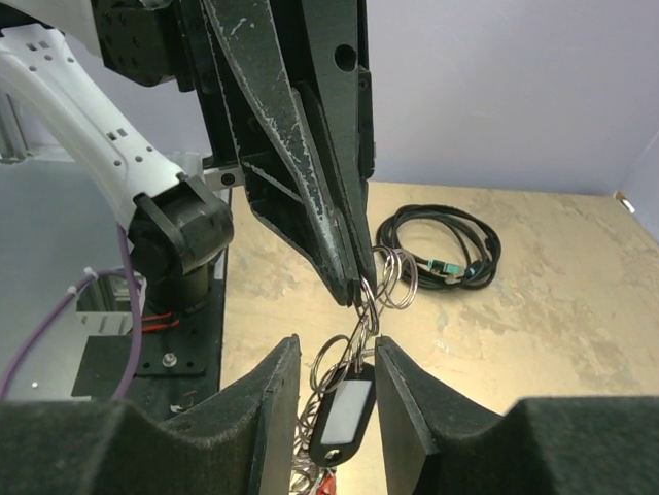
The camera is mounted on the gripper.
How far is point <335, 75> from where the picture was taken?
Around 6.0 in.
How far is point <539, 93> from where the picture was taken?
Around 27.6 in.
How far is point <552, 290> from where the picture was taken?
Around 24.2 in.
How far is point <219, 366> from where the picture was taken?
Around 18.2 in.
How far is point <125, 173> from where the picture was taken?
Around 15.6 in.
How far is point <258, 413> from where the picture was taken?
Around 3.1 in.
